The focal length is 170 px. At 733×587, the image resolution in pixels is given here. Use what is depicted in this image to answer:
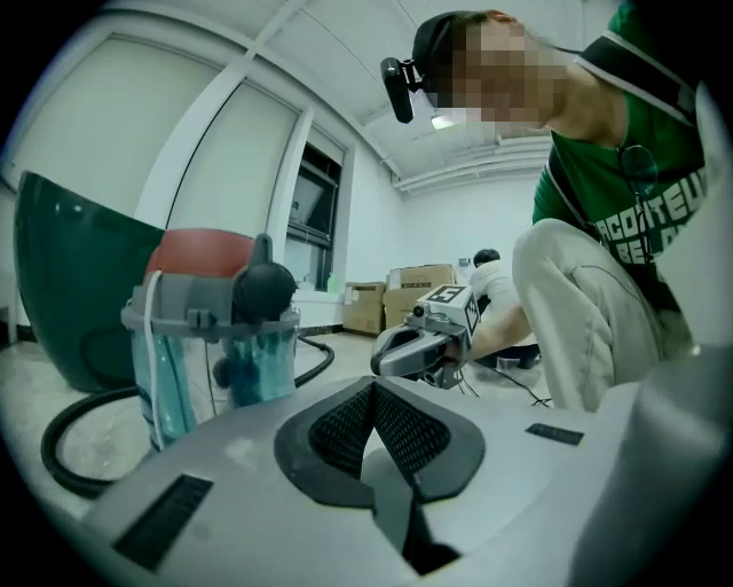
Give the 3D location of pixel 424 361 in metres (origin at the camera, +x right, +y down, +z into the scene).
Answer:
(0.068, 0.085, 0.202)

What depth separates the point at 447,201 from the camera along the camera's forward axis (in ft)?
8.578

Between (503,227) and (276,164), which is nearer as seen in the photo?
(276,164)

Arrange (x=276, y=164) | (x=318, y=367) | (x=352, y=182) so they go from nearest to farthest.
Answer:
1. (x=318, y=367)
2. (x=276, y=164)
3. (x=352, y=182)

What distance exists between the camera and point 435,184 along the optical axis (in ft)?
8.663

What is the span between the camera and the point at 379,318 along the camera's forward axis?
149.7cm

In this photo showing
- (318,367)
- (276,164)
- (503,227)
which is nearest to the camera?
(318,367)

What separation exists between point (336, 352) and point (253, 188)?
1.496 meters

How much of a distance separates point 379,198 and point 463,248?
4.870 feet

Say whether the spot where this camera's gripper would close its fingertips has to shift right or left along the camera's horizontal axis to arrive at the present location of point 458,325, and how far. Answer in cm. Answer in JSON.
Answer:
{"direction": "right", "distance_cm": 11.9}

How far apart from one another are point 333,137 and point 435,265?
2.167 metres

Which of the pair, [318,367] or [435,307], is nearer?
[435,307]

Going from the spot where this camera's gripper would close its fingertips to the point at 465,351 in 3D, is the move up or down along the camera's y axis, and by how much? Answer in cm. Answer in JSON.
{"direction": "down", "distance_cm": 3.0}

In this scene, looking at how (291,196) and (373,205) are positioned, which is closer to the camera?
(291,196)

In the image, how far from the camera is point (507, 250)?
2.092 metres

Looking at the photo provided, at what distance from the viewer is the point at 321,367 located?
76.9 centimetres

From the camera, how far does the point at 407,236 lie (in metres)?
2.981

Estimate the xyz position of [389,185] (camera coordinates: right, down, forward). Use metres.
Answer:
(0.346, -1.860, 2.682)

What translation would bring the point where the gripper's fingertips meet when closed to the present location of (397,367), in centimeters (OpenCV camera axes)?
(2.4, 3.0, 7.6)

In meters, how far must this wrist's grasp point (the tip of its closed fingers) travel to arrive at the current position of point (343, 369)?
0.808

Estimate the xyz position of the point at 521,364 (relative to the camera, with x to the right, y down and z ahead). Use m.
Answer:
(0.853, 0.397, 0.750)

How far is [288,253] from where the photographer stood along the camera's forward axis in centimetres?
169.3

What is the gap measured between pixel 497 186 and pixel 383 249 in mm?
2160

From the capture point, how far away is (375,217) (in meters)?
2.300

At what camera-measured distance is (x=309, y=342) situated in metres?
1.167

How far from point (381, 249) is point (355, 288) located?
1.005 meters

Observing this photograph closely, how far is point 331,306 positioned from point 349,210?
1.124 meters
